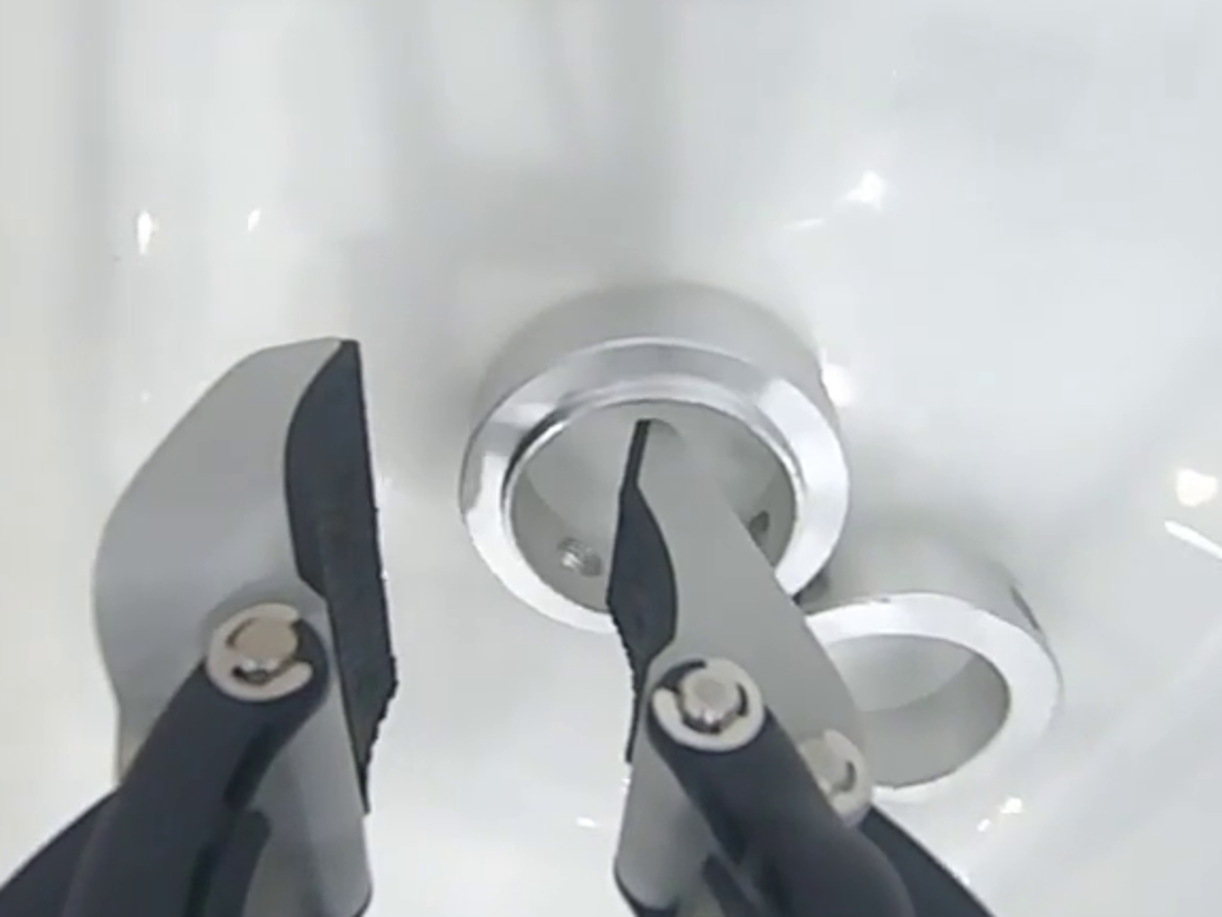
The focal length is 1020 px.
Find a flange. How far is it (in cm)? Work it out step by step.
Position in the image: (694, 357)
Edge pixels: (460, 487), (834, 418)
Apparent span = √((834 - 460)² + (487 - 418)²) = 380 px
Real span ≈ 4.7 cm
Depth = focal length × real span / apparent span = 1020 × 4.7 / 380 = 12.6 cm
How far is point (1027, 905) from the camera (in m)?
0.196
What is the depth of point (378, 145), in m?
0.119
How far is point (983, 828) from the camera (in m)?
0.184
